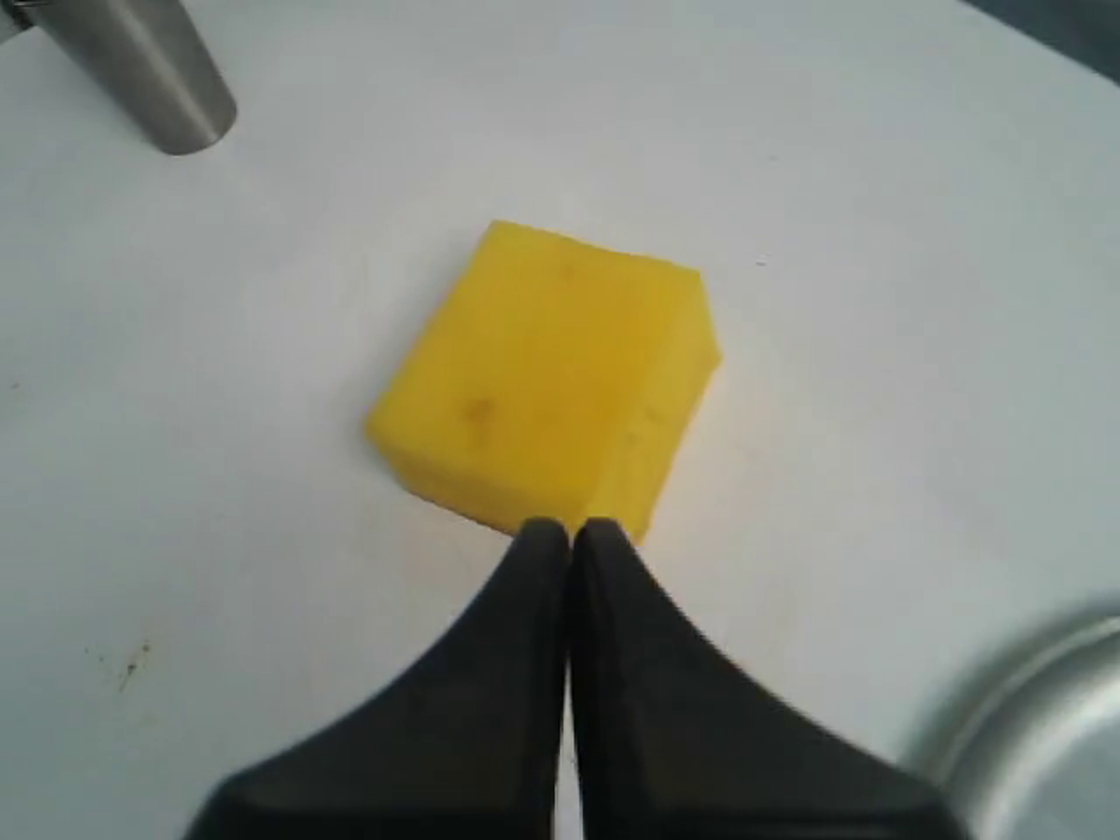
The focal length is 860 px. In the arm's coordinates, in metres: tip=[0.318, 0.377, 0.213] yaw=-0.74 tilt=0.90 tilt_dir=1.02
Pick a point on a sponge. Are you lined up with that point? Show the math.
Sponge: pixel (543, 378)
Spot straight below the gripper: (687, 785)
Gap right in the image ≈ -0.041 m
Gap up in the image ≈ 0.138 m
Image right, in the arm's axes = (cos(yaw), sin(yaw)) = (cos(-0.74), sin(-0.74)) = (0.738, -0.674)
Image up, in the arm's axes = (-sin(yaw), cos(yaw)) = (0.674, 0.738)
Move = gap right * image right + gap up * image up = -0.041 * (0.738, -0.674) + 0.138 * (0.674, 0.738) = (0.063, 0.129) m
New position = tip + move = (0.318, 0.377) + (0.063, 0.129) = (0.381, 0.506) m
Length of the move = sqrt(0.063^2 + 0.129^2) = 0.144 m
Lined up (within 0.02 m)? 0.144 >= 0.02, so no
